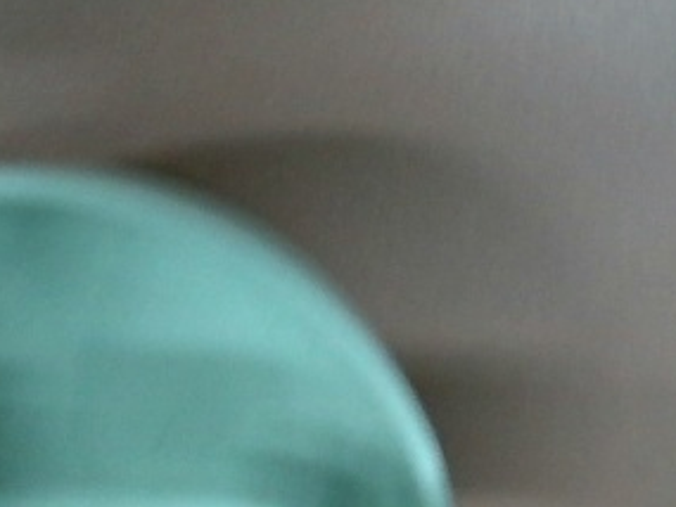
> If you measured straight from the bowl located at x=46, y=496 to the spot at x=314, y=427 with a ruler, what would you get, in cm? Reply in plain English.
Straight line: 6.4 centimeters.
> From where this photo was taken, how far away is the bowl located at x=46, y=496, in cm? Reply in plain English.
20.2 centimeters from the camera.
> Is the spot at x=392, y=356 out past 9 centimeters from the camera?
yes
> Is the spot at x=314, y=427 less than 10 centimeters away from where the picture was taken?
no
> how far away is the spot at x=556, y=411 from the camera in this shot
Measure in cm. Reply in plain English.
Estimated at 20.3 centimeters.
> For this image, determine the depth of the spot at x=311, y=69. Measure in cm. Reply in plain English.
I'd say 17.8 centimeters.
> Guess how far the spot at x=461, y=143 is from the lens. Measure in cm. Reply in plain English.
About 18.2 centimeters.
